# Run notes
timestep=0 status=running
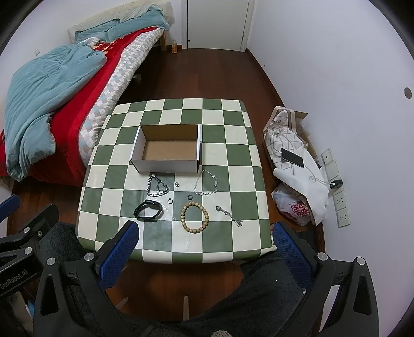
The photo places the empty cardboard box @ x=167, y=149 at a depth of 19.0 in.
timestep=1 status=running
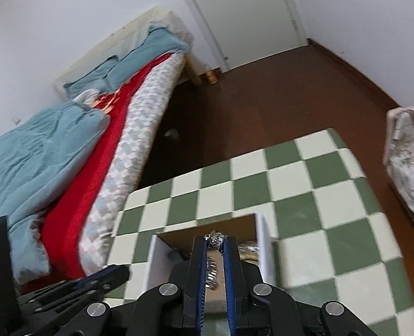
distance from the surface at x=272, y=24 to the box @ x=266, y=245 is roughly 88.7 in
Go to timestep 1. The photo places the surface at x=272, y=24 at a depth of 74.3 in.
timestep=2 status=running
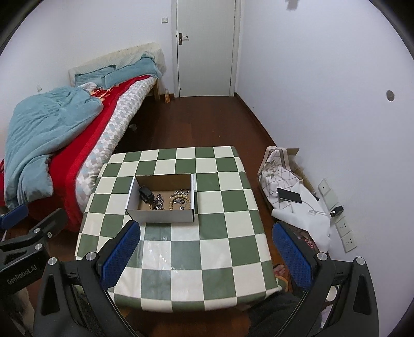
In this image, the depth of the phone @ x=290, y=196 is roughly 31.2 in.
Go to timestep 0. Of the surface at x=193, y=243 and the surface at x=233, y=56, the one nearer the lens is the surface at x=193, y=243.
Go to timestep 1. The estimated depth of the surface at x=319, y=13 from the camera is 53.6 in.
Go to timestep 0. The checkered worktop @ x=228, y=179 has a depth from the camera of 17.8 in.
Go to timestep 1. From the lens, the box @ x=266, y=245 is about 11.4 in away.
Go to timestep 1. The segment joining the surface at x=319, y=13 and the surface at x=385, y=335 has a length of 77.0 in.
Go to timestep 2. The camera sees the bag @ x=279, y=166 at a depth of 36.8 in.
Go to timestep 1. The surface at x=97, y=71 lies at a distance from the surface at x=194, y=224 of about 89.4 in.
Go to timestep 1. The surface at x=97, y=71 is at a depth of 82.2 in.
